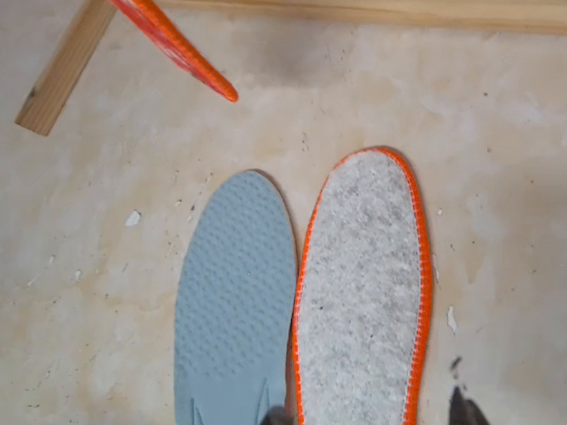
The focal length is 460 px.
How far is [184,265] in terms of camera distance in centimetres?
31.6

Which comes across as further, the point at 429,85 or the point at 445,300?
the point at 429,85

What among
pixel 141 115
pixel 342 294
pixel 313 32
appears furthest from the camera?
pixel 141 115

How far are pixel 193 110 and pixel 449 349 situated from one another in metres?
0.25

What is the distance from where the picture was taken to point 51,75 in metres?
0.45

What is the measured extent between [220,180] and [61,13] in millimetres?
326

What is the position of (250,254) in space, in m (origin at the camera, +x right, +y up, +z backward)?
(-0.018, -0.022, -0.290)

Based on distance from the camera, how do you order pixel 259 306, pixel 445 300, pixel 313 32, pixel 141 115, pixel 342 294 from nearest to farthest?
pixel 445 300, pixel 342 294, pixel 259 306, pixel 313 32, pixel 141 115

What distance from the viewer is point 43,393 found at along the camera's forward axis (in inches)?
13.96

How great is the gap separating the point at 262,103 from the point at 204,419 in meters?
0.18

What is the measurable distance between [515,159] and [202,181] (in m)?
0.21

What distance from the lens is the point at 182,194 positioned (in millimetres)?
344

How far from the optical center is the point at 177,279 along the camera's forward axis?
32.1cm

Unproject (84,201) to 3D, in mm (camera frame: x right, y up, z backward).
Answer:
(-151, 10, -400)

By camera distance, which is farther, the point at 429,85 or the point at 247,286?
the point at 247,286

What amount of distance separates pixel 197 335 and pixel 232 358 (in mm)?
30

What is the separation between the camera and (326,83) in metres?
0.30

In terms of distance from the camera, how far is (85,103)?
17.49 inches

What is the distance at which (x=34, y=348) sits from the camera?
37.5cm

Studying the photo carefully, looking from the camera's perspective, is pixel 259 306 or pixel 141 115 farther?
pixel 141 115

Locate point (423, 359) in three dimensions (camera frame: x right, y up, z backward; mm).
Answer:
(67, -64, -218)

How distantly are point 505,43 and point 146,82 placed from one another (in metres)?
0.29

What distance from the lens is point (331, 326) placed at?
0.25 m
